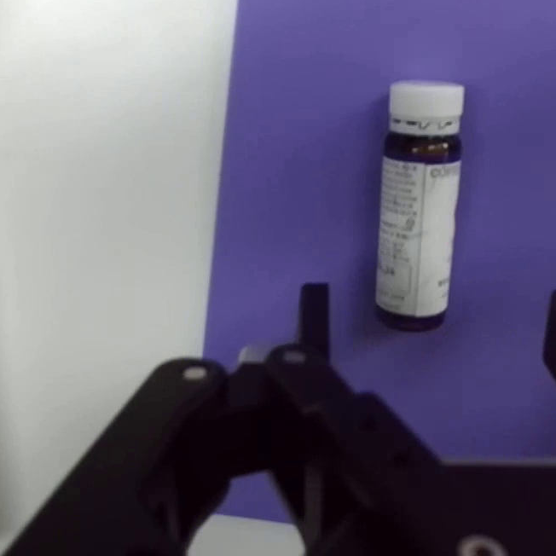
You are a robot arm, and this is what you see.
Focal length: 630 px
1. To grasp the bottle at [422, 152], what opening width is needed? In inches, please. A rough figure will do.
1 in
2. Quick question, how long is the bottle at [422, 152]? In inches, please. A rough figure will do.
3 in
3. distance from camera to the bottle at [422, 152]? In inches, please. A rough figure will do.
7 in
